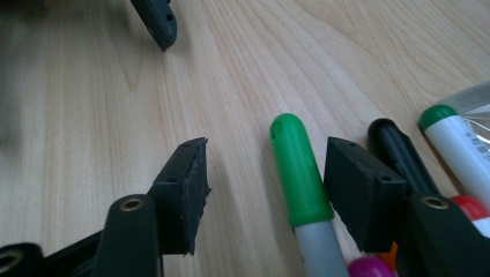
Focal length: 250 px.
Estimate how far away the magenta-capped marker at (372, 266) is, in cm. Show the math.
True span ≈ 1.2 cm
Edges: (349, 266), (386, 266)
Apparent span = 386 - 349 = 37 px
Distance from the camera = focal length · true span / apparent span = 250 · 1.2 / 37 = 8.1 cm
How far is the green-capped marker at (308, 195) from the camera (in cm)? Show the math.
True span ≈ 1.4 cm
Edges: (286, 201), (324, 192)
Apparent span = √((324 - 286)² + (201 - 192)²) = 39 px
Distance from the camera = focal length · true span / apparent span = 250 · 1.4 / 39 = 9.0 cm
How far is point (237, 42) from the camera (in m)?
0.146
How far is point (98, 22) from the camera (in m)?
0.150
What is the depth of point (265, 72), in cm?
13.7
